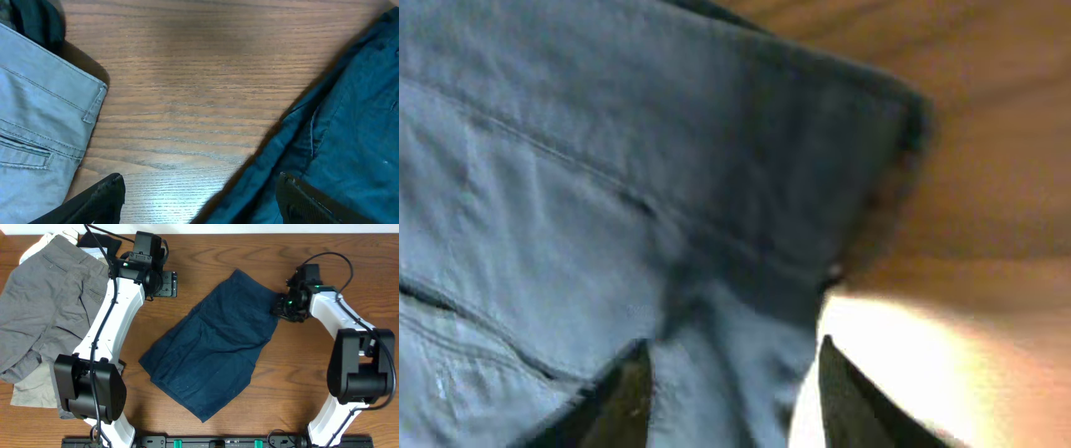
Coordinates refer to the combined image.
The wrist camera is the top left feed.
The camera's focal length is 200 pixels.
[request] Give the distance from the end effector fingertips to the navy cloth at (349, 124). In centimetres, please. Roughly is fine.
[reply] It's 22 cm.
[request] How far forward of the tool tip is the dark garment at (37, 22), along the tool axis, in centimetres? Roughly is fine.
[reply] Roughly 17 cm ahead of the tips.
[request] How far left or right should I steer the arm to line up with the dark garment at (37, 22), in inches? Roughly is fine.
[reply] Close to 7 in left.
